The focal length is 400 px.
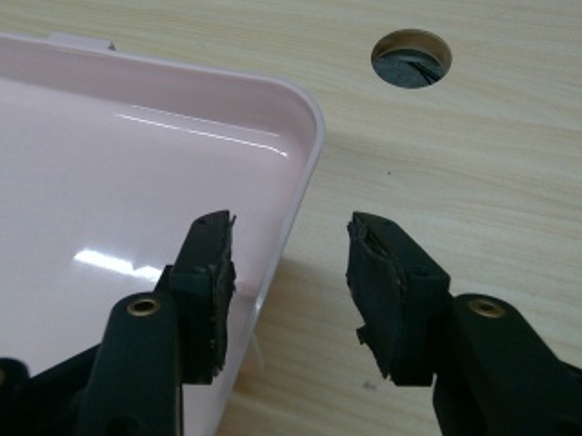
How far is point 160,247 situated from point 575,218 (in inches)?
8.16

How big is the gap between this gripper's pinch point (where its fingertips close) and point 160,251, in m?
0.086

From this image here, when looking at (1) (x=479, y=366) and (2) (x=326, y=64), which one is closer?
(1) (x=479, y=366)

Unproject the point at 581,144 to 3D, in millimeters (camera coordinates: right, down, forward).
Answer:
(157, -40, 228)

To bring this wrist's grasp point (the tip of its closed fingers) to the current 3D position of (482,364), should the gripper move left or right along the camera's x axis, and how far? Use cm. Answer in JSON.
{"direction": "right", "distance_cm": 2.8}

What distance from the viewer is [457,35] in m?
0.264

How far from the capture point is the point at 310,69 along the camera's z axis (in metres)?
0.265

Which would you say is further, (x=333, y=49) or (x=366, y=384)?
(x=333, y=49)

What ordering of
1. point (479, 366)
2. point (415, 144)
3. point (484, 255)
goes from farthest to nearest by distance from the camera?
1. point (415, 144)
2. point (484, 255)
3. point (479, 366)

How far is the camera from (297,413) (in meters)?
0.189

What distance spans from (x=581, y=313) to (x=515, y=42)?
0.544 feet

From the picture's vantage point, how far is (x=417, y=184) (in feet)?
0.747

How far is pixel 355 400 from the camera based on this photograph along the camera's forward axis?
0.622ft

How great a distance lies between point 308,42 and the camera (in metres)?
0.274

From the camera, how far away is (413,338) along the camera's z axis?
78 mm

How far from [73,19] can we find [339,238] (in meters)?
0.283

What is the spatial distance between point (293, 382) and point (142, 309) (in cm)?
14.4

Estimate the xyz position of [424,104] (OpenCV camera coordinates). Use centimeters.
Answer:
(8.0, -6.9, 24.7)

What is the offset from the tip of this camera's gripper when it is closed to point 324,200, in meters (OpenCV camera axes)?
(0.020, -0.016, 0.116)

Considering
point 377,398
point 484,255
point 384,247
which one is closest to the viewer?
point 384,247

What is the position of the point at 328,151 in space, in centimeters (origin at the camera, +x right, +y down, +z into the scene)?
(2.2, -4.0, 24.1)

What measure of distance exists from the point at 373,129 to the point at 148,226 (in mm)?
144

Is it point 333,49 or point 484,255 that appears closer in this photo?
point 484,255

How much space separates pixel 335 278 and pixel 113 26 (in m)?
0.261

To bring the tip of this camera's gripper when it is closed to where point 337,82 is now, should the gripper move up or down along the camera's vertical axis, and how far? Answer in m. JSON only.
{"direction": "up", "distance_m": 0.094}

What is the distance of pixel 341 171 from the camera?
235mm

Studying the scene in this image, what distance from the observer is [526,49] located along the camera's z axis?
25.5 centimetres
